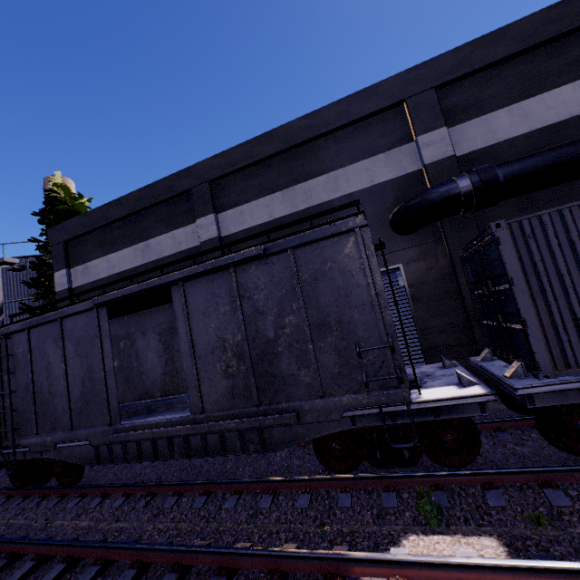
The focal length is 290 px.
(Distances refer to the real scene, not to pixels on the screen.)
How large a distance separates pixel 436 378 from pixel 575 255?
10.3 ft

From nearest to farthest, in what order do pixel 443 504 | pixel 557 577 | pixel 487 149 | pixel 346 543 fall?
pixel 557 577, pixel 346 543, pixel 443 504, pixel 487 149

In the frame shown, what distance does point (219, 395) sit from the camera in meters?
6.09

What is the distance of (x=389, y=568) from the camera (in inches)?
132

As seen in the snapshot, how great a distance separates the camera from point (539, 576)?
9.52 ft

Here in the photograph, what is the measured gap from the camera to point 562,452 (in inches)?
202

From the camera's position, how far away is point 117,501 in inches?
268

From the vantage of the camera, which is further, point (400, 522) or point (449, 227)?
point (449, 227)

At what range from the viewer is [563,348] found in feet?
15.0

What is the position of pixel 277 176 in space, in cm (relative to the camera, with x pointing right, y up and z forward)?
(-49, 455, 1160)

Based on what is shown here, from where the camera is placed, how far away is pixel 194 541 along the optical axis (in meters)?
4.91

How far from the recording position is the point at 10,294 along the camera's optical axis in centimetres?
1980

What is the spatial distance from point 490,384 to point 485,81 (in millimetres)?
9643

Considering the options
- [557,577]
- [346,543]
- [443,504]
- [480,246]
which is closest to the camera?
[557,577]

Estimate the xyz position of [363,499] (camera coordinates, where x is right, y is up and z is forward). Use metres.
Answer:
(1.28, -3.65, 5.04)

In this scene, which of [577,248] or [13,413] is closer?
[577,248]

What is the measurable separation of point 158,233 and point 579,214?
1390 centimetres

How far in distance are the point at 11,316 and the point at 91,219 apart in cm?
706

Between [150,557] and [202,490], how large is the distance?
6.49 feet

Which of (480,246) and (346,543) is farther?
(480,246)

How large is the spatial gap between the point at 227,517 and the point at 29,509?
6.17m

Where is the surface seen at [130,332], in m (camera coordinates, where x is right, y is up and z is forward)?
(-5.88, -1.56, 10.73)

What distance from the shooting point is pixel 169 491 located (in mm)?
6645
